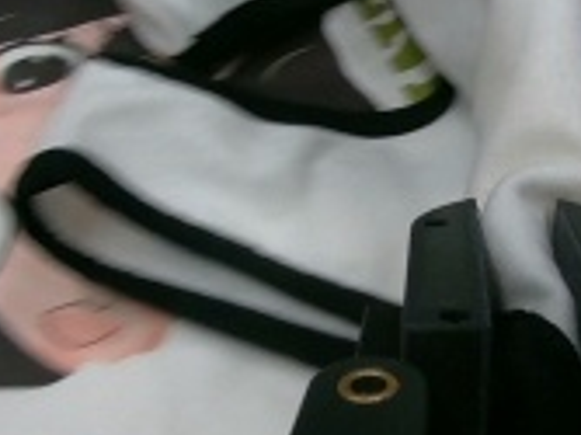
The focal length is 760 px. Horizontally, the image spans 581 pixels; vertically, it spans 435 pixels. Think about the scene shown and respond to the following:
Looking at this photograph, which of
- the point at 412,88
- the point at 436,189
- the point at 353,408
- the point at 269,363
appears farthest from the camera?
the point at 412,88

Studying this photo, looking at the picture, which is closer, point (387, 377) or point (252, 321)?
point (387, 377)

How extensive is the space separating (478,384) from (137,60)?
15.9 centimetres

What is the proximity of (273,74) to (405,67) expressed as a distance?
36 mm

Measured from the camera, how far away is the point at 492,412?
7.9 centimetres

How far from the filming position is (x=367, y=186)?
180 mm

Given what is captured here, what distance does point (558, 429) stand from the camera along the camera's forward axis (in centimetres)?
7.6

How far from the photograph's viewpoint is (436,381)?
0.240 feet

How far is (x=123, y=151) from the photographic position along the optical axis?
19.0cm

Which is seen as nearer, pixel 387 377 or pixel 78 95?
pixel 387 377

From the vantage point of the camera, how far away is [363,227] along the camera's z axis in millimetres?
171

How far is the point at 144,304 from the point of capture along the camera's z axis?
0.165 metres

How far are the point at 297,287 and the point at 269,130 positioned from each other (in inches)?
1.87

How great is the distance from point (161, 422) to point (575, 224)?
89mm

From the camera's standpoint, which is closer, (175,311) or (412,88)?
(175,311)

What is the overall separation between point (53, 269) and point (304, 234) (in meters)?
0.052

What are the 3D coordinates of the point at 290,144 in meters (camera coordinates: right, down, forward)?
(0.001, -0.018, 0.189)

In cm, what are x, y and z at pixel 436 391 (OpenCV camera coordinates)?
(1.4, 1.7, 7.3)

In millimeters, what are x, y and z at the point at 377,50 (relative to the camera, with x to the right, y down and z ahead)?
(25, -47, 212)

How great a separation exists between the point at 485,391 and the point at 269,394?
81 mm

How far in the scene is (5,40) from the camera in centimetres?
22.2

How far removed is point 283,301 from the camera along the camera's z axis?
16.2 centimetres

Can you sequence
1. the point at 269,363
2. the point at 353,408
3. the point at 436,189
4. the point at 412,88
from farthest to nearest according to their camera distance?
the point at 412,88 > the point at 436,189 > the point at 269,363 > the point at 353,408
